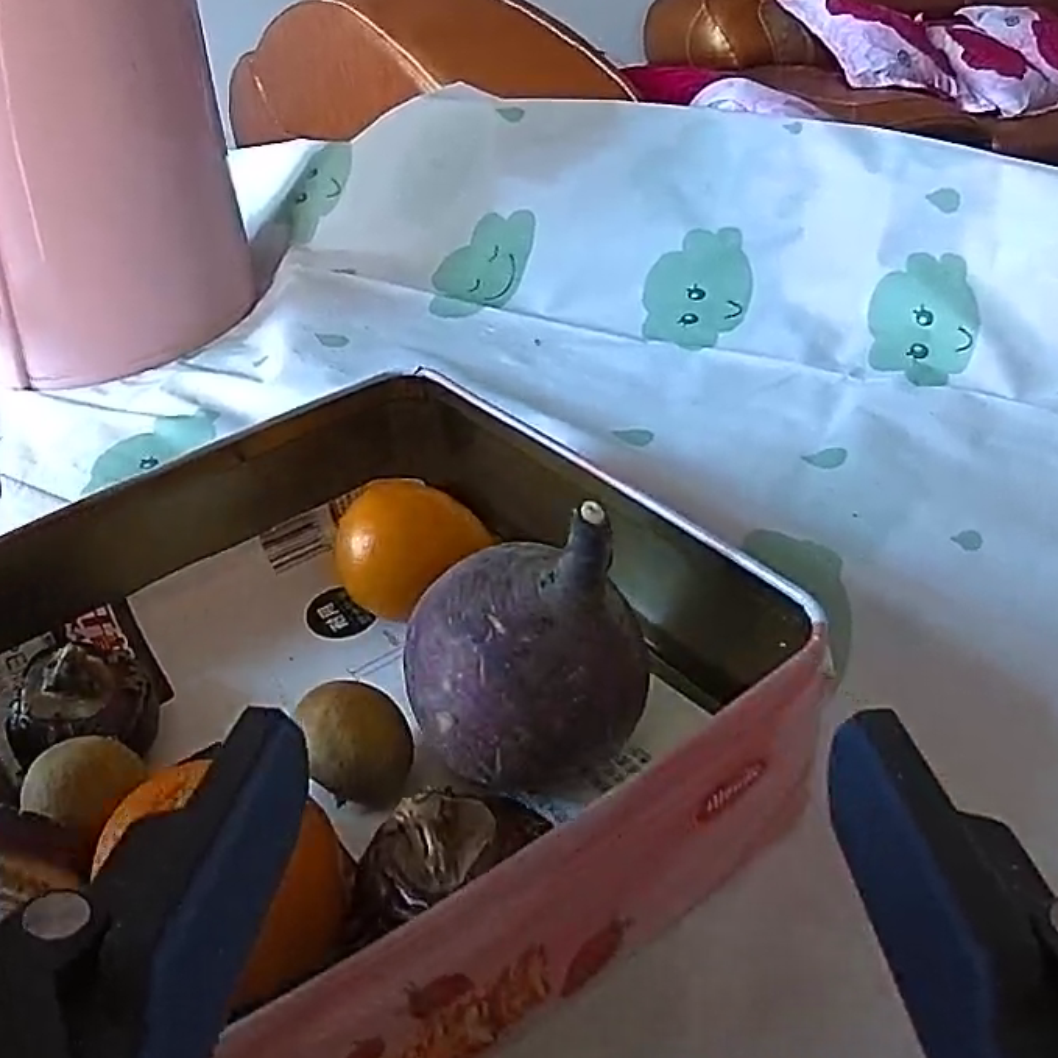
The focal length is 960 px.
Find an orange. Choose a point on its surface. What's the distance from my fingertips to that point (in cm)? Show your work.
Where the fingertips would meet: at (571, 739), depth ≈ 12.9 cm
Orange: at (399, 536), depth ≈ 22.6 cm
Ahead = object depth - fingertip depth = 22.6 - 12.9 = 9.7 cm
Right of the fingertips ≈ -4.0 cm
Down from the fingertips ≈ -2.2 cm
Total distance = √(ahead² + right² + down²) = √(9.7² + (-4.0)² + (-2.2)²) = 10.7 cm
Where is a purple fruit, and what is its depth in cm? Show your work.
Location: (521, 650)
Opposite edges: (407, 693), (638, 621)
Size in pixels = √((638 - 407)² + (693 - 621)²) = 242 px
Real size ≈ 4.6 cm
Depth = focal length × real size / size in pixels = 960 × 4.6 / 242 = 18.2 cm
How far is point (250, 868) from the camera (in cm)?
9.0
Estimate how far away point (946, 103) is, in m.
2.160
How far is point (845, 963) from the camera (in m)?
0.155
